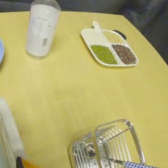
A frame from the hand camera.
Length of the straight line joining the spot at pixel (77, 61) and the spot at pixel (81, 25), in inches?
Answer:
8.0
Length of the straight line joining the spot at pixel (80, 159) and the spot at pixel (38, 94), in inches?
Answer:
6.9
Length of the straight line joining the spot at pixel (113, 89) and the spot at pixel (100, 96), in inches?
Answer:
2.0
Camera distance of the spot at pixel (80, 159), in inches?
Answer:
11.1
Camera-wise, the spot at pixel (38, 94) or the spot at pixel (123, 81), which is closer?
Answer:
spot at pixel (38, 94)
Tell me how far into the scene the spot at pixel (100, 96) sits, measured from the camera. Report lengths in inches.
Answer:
17.1
